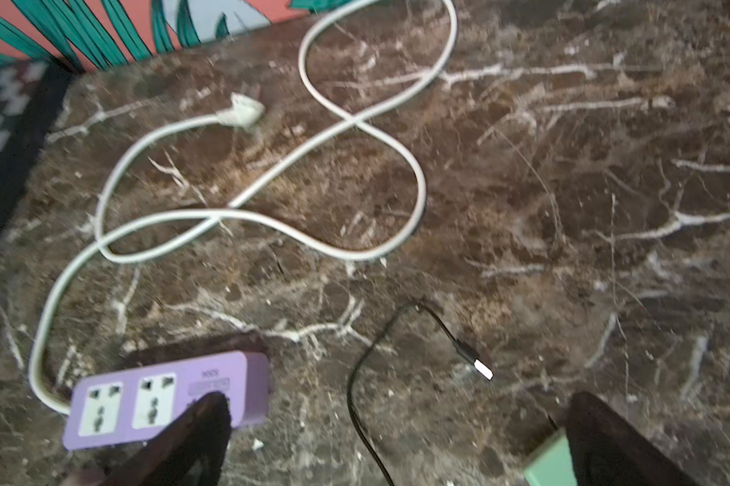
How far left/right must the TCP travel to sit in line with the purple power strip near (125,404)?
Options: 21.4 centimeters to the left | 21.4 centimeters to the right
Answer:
21.4 centimeters to the left
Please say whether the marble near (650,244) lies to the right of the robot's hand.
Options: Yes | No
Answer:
Yes
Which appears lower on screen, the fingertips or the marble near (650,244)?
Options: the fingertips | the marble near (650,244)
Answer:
the fingertips
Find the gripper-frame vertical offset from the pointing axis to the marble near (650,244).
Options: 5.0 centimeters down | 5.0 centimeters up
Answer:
5.0 centimeters down
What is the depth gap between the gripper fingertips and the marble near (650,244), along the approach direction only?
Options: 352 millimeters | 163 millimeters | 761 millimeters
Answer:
163 millimeters
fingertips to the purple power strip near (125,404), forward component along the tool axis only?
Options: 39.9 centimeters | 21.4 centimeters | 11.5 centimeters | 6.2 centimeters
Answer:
11.5 centimeters
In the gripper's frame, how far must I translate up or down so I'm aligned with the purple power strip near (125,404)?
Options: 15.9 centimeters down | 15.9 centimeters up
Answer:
15.9 centimeters down
